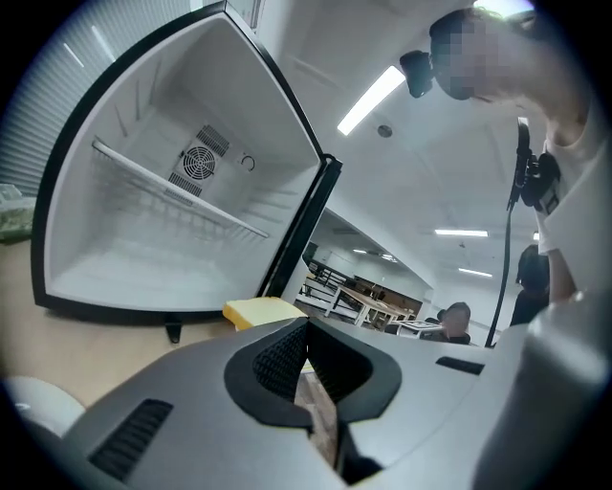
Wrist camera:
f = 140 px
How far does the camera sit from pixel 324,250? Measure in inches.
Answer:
The depth is 186.3 inches.
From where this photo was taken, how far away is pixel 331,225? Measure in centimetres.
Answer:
Roughly 463.9 centimetres.
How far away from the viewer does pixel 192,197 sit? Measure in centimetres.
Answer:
Depth: 18.3 centimetres.
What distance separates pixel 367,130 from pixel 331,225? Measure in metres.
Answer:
The distance is about 2.913 metres.
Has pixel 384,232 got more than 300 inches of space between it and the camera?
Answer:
No
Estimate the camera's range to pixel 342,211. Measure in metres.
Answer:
Depth: 3.280 metres.
